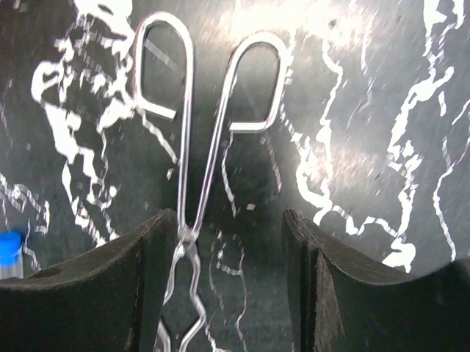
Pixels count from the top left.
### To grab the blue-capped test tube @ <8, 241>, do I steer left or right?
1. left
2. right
1

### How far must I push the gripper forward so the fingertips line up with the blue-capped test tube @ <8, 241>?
1 cm

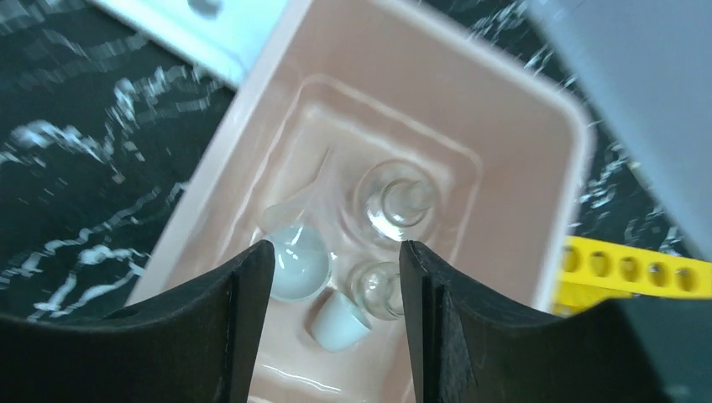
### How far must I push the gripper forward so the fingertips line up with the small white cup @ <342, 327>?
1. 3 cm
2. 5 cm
1

